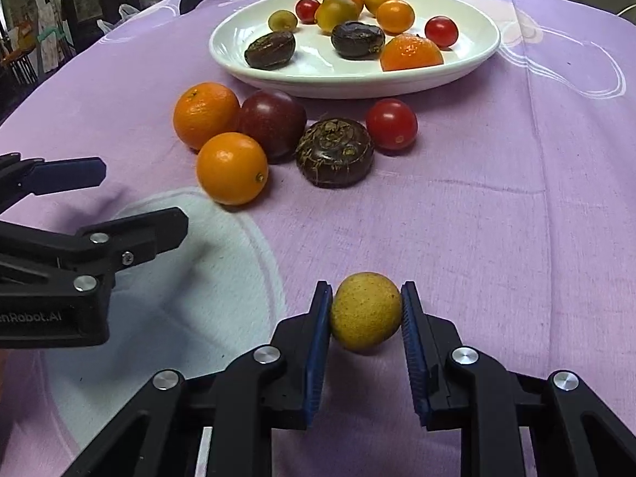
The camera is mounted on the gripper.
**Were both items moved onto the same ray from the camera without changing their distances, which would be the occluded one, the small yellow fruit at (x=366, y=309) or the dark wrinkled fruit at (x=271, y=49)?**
The dark wrinkled fruit

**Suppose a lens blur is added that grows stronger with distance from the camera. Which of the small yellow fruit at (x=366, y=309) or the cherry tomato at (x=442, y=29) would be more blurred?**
The cherry tomato

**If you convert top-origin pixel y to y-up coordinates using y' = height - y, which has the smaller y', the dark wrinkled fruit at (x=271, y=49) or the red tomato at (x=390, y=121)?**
The red tomato

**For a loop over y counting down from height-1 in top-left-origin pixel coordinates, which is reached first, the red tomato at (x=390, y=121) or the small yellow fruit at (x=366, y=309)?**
The small yellow fruit

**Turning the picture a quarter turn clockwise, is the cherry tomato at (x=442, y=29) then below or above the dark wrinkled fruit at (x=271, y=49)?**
Below

